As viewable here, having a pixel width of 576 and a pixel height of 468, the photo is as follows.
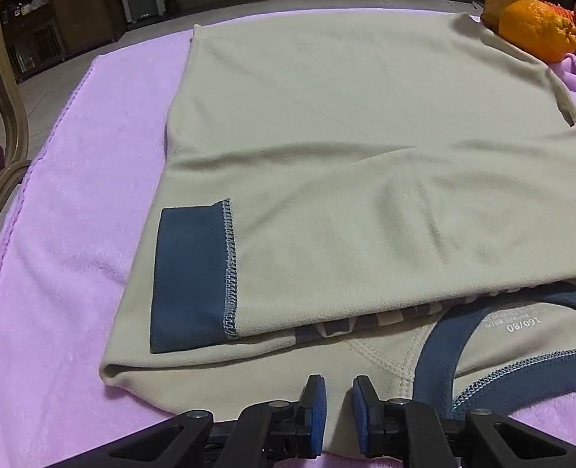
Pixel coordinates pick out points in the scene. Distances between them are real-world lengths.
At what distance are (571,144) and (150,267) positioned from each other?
33.3 cm

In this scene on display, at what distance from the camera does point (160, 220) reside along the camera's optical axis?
21.5 cm

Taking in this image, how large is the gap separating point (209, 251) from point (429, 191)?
132 millimetres

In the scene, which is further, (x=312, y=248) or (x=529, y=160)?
(x=529, y=160)

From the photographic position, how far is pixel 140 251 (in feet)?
0.677

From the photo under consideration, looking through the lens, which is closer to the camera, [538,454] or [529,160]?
[538,454]

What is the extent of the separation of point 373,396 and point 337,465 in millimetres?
45

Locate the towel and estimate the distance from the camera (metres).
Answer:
(76,224), 0.245 metres

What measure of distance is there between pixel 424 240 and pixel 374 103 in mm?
154

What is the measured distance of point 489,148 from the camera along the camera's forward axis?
248 millimetres

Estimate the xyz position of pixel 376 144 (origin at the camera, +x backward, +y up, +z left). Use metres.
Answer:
(-0.247, 0.062, -0.058)

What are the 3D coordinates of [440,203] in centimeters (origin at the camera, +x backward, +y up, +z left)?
(-21.0, 2.0, -8.9)

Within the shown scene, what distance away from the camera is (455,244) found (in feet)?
0.619

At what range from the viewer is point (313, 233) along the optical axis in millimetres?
201

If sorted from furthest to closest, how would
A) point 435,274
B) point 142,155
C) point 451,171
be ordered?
point 142,155 > point 451,171 > point 435,274

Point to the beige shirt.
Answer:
(365, 143)

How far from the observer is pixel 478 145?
249mm

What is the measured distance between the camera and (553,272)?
0.546 ft

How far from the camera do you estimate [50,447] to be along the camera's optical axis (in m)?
0.142
